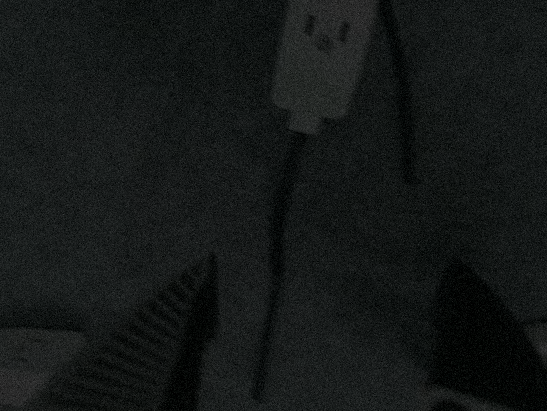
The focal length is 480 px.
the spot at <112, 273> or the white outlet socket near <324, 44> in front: The white outlet socket near <324, 44>
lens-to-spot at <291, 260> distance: 0.214 m
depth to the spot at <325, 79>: 0.168 m
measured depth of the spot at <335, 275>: 0.215 m
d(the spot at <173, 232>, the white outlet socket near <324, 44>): 0.105 m
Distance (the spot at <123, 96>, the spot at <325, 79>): 0.086 m
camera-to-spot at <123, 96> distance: 0.196 m
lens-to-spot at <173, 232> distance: 0.214 m
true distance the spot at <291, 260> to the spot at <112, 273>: 0.084 m
